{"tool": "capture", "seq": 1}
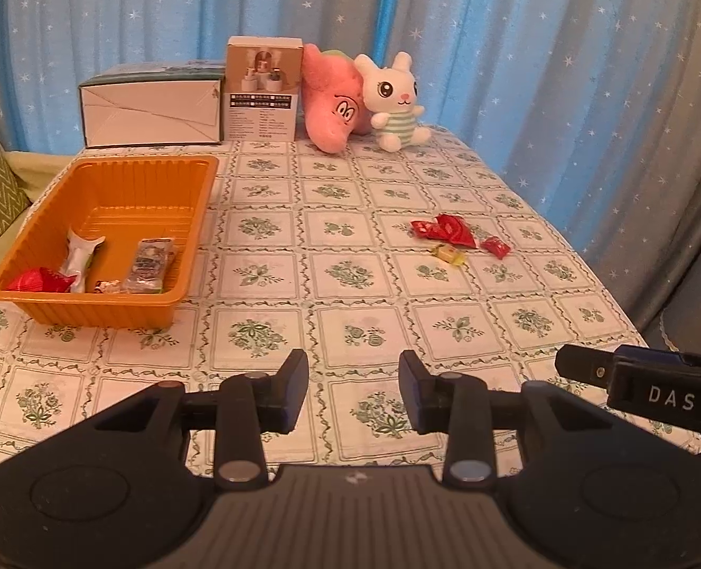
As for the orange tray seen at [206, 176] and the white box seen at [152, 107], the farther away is the white box.
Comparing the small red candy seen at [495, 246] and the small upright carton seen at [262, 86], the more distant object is the small upright carton.
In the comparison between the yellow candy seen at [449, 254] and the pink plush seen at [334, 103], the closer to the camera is the yellow candy.
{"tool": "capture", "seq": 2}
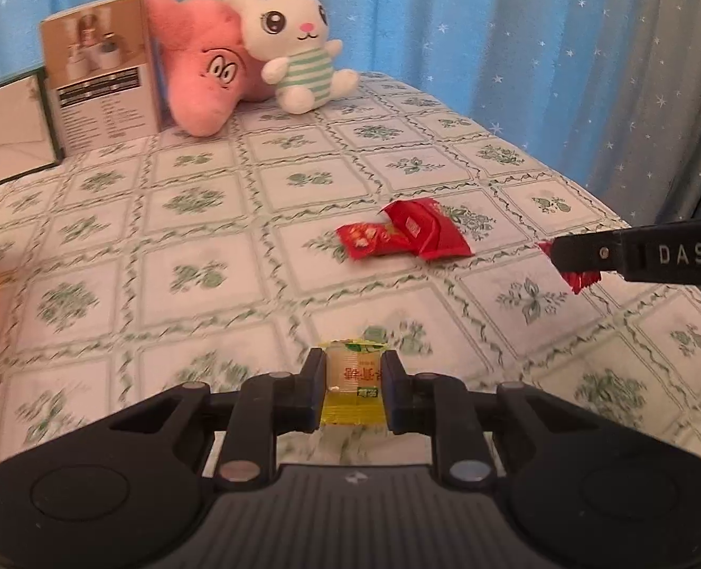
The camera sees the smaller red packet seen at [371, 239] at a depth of 0.25 m.
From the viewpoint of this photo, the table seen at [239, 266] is 0.25 m away.
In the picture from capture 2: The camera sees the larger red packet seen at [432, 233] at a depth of 0.25 m.
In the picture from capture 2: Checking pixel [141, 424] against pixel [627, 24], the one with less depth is pixel [141, 424].
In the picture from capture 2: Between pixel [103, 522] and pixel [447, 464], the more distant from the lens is pixel [447, 464].
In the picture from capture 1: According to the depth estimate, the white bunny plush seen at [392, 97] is 0.64 m from the camera.
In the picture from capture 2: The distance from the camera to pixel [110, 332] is 0.21 m.
